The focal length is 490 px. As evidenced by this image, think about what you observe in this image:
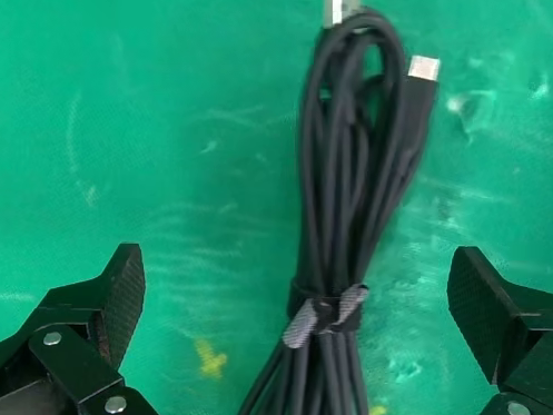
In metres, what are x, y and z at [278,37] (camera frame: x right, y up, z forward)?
(0.001, 0.056, 0.163)

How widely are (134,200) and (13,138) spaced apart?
51mm

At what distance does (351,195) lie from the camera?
0.151 meters

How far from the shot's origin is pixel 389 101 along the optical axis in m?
0.148

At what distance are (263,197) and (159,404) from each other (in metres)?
0.094

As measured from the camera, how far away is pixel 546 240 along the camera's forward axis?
16.2 centimetres

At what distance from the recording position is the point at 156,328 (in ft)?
0.605

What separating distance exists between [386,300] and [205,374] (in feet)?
0.246

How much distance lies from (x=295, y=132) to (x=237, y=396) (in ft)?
0.337

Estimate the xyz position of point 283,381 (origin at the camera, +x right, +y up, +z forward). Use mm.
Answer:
(2, -59, 162)

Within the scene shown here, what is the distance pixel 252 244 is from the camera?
0.572 feet

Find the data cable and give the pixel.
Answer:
(347, 214)

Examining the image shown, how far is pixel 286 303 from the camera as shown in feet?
0.578

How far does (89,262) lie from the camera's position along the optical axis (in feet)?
0.601

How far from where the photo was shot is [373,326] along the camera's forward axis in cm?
17.4
